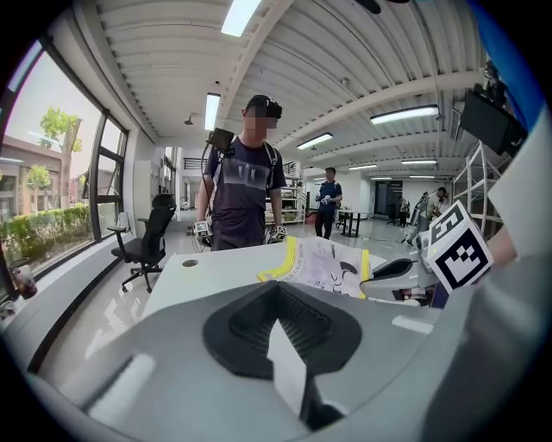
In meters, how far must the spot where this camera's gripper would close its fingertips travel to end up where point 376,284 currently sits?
0.152

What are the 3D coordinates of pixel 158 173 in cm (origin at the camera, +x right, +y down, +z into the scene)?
(-285.8, -111.6, 245.7)

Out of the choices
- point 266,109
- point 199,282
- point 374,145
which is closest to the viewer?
point 199,282

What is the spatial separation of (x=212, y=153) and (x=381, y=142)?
4.413 meters

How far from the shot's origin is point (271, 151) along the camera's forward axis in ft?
2.424

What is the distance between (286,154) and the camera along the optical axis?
477.4cm

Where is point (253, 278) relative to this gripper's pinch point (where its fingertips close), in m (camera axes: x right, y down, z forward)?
(-0.071, 0.123, 0.249)

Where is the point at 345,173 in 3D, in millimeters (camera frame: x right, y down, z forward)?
(3250, -2090, 5364)

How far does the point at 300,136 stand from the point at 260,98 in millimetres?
3144

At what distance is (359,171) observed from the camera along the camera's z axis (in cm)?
499.0

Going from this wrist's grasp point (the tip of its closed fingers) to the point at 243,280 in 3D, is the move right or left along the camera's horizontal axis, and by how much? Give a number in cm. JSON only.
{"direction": "left", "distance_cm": 9.7}

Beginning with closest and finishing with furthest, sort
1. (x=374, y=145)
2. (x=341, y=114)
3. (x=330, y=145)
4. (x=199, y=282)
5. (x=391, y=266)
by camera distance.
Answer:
(x=391, y=266) < (x=199, y=282) < (x=341, y=114) < (x=374, y=145) < (x=330, y=145)

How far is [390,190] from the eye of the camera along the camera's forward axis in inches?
192.18

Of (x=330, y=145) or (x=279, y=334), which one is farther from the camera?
(x=330, y=145)

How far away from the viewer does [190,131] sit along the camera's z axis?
2823 millimetres

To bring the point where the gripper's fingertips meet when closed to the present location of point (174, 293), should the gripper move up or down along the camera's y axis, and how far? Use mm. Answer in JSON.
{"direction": "down", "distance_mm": 134}

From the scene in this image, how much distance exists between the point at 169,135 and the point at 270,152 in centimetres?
416.0

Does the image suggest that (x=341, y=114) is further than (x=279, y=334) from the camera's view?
Yes

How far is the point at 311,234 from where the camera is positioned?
369.9 centimetres

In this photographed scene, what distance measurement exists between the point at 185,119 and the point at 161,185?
6.035ft

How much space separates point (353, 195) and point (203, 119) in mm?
6097

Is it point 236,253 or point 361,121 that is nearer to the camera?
point 236,253

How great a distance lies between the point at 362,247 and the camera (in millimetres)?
2666

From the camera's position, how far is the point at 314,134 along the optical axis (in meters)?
3.228

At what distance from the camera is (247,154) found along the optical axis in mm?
667

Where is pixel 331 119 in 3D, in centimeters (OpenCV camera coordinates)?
(116.9, -203.5, 216.1)

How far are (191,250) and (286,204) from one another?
3.658 m
